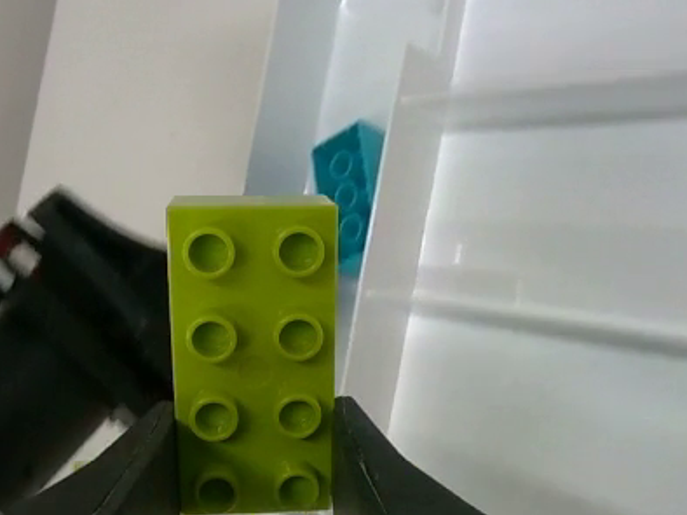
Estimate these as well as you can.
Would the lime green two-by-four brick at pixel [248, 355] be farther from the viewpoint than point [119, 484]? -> yes
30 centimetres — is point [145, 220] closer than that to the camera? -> no
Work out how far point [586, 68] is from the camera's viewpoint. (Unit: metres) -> Its depth is about 0.276 metres.
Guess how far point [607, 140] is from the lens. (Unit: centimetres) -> Close to 26.5 centimetres.
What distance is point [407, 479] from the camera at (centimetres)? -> Maybe 9.6 centimetres.
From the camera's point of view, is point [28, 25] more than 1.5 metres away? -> no
